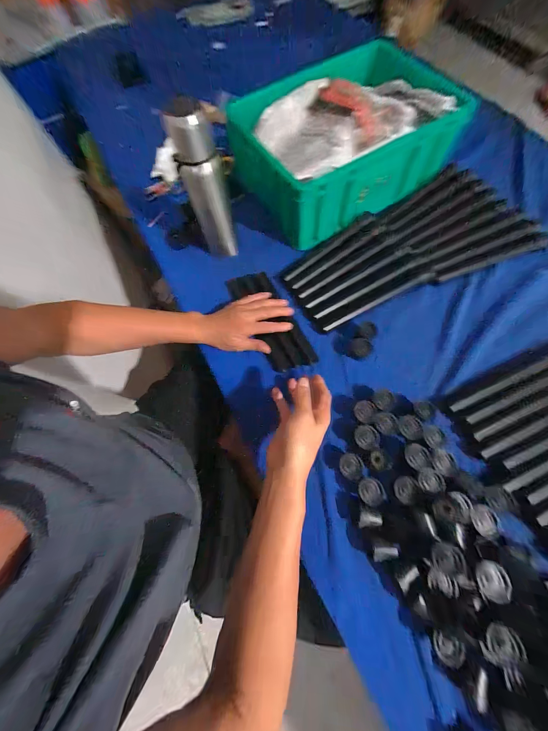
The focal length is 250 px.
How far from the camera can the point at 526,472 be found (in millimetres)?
361

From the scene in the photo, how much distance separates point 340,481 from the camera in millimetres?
387

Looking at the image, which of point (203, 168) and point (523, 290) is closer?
point (203, 168)

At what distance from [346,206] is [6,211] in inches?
33.08

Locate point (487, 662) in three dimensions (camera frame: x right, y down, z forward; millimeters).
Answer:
(247, 344, 284)

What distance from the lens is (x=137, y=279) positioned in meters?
1.34

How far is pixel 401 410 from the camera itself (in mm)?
394

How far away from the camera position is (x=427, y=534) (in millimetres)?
330

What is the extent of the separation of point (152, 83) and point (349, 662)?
2.08 meters

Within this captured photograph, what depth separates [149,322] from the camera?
0.41m

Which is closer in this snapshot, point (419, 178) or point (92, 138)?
point (419, 178)

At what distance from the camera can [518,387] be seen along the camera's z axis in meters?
0.40

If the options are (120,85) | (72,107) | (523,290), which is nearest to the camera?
(523,290)

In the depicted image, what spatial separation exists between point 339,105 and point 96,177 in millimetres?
921

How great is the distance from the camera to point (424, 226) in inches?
20.37

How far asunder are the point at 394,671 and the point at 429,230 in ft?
2.39

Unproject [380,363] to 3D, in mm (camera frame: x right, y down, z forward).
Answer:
(192, -3, 445)

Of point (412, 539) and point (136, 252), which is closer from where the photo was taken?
point (412, 539)

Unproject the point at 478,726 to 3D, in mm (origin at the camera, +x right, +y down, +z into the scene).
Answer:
(232, 410, 279)

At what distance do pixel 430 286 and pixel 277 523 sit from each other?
495 millimetres

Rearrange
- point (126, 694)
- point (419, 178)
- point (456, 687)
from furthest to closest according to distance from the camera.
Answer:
point (419, 178) > point (456, 687) > point (126, 694)

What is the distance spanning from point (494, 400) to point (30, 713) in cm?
56.1

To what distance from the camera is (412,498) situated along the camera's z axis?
1.137ft
